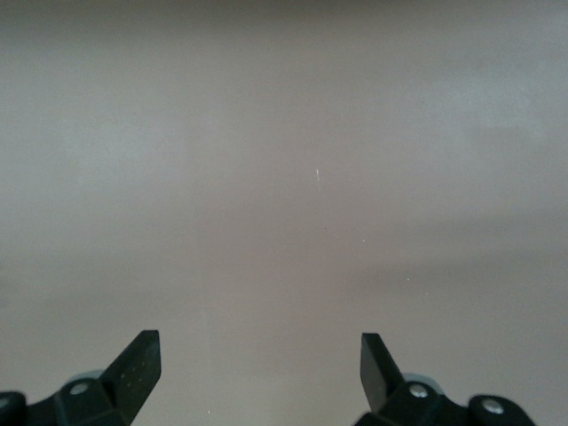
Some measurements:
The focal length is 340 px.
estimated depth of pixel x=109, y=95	0.550m
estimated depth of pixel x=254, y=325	0.596m
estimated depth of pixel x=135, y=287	0.592m
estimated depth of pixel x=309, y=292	0.587m
